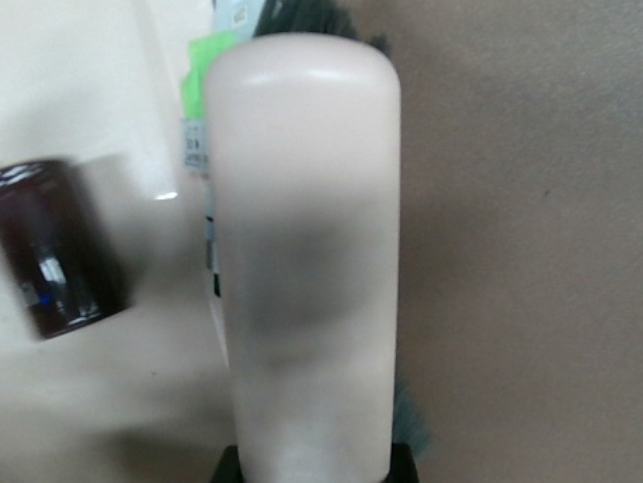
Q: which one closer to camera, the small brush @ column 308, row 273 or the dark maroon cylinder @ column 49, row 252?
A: small brush
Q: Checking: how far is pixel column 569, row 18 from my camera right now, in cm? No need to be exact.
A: 15
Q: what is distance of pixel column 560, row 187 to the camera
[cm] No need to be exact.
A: 15
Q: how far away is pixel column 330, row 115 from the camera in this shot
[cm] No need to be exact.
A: 11
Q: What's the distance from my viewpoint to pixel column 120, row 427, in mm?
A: 205
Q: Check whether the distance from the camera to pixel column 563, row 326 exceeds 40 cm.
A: No
